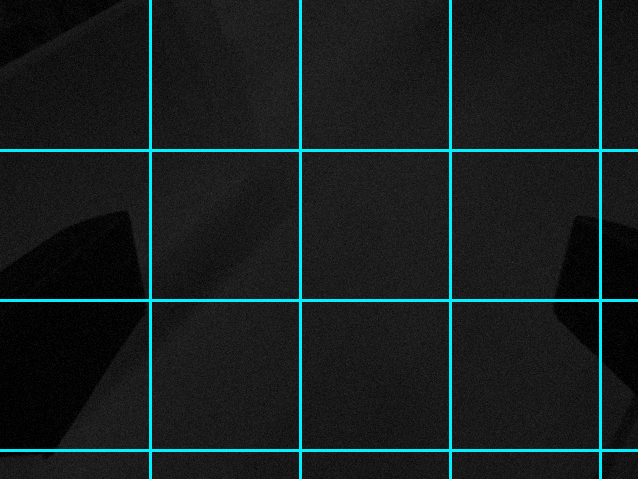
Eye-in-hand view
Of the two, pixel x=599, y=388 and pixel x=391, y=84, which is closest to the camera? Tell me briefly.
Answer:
The nearer one is pixel x=599, y=388.
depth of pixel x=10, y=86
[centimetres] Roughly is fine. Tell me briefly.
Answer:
Close to 11 cm.
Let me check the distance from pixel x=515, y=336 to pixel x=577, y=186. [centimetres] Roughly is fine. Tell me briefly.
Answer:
Roughly 7 cm.
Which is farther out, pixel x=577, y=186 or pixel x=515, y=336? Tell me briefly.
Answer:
Pixel x=577, y=186, I'd say.
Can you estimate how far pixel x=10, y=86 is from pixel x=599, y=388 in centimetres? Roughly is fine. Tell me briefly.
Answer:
Approximately 19 cm.
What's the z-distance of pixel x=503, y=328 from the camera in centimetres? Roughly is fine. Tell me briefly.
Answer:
It's about 15 cm away.
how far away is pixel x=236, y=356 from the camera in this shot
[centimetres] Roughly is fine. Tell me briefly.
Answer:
Its depth is about 16 cm.
